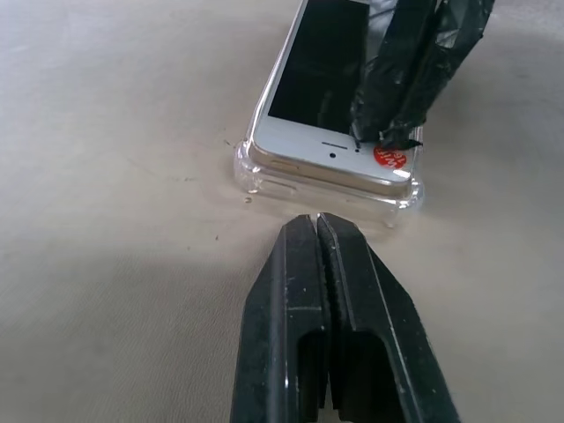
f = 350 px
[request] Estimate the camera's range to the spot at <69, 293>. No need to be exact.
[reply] Relative to the camera, the spot at <69, 293> sits at a depth of 4 in.
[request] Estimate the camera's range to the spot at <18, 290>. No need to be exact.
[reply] Relative to the camera, the spot at <18, 290> sits at a depth of 3 in.
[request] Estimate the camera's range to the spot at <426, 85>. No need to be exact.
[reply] Relative to the camera, the spot at <426, 85> sits at a depth of 4 in.
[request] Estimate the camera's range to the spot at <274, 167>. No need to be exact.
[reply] Relative to the camera, the spot at <274, 167> sits at a depth of 4 in.
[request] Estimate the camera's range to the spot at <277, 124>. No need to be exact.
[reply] Relative to the camera, the spot at <277, 124> sits at a depth of 4 in.
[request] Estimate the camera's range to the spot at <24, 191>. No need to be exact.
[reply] Relative to the camera, the spot at <24, 191> sits at a depth of 4 in.
